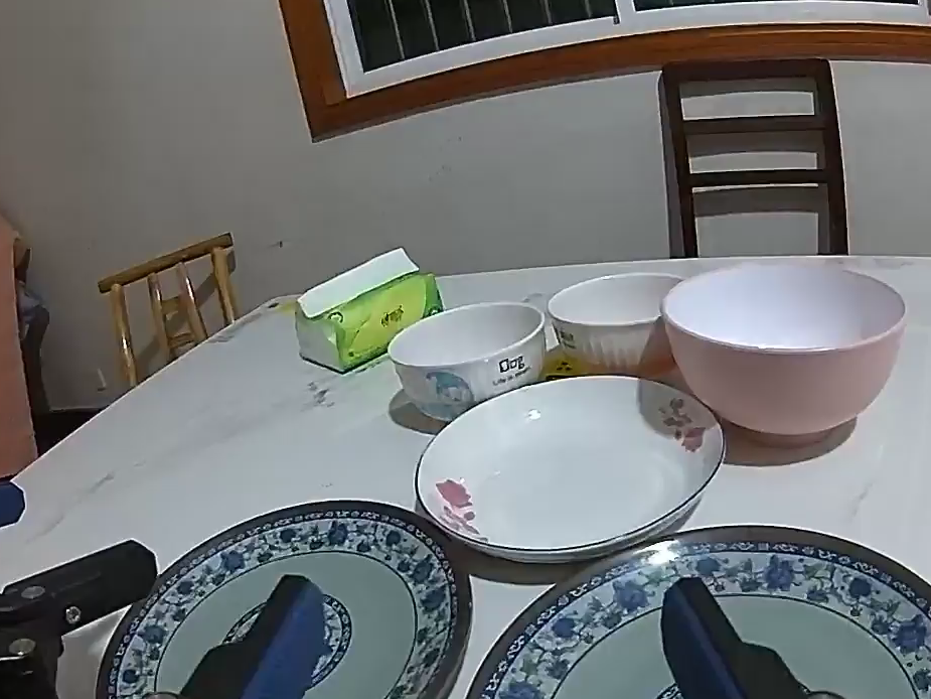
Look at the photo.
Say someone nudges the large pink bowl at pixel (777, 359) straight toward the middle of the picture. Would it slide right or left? left
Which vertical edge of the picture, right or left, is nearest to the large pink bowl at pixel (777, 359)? right
